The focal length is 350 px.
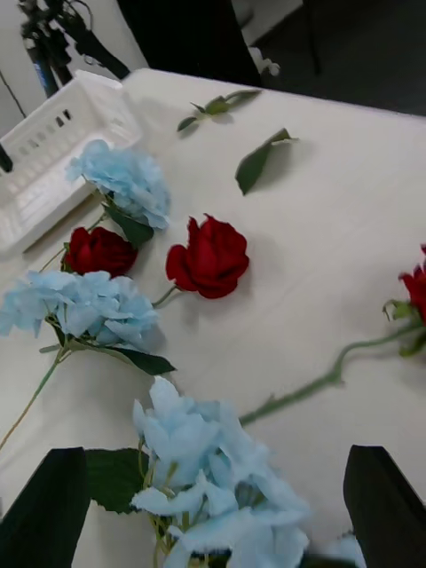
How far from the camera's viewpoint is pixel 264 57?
232.4cm

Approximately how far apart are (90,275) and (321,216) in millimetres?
263

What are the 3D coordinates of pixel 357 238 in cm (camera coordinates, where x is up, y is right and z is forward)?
(4.8, 15.2, 35.5)

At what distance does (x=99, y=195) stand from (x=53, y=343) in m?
0.300

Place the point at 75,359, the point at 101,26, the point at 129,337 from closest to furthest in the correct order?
the point at 129,337, the point at 75,359, the point at 101,26

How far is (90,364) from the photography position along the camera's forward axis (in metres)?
0.417

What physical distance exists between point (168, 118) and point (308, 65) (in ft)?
5.783

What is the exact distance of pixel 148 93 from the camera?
831 mm

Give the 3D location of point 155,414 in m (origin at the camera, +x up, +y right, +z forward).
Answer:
(-0.092, -0.037, 0.246)

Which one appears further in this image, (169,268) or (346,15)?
(346,15)

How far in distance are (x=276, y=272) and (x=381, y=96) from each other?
65.39 inches

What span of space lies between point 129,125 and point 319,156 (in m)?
0.382

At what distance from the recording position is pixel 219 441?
210 mm

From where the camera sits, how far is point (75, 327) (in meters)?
0.330

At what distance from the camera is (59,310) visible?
0.340 meters

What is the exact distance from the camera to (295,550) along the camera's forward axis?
0.603ft

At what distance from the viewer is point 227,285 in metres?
0.368

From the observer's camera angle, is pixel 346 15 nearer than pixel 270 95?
No

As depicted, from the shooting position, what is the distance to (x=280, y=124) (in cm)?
52.6

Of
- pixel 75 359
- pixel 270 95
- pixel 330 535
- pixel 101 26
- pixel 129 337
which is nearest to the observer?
pixel 330 535

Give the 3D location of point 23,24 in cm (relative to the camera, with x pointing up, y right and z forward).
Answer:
(68.9, -48.8, 91.1)

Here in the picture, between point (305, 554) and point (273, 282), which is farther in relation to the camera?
point (273, 282)

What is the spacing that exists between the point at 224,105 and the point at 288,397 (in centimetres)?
52.2
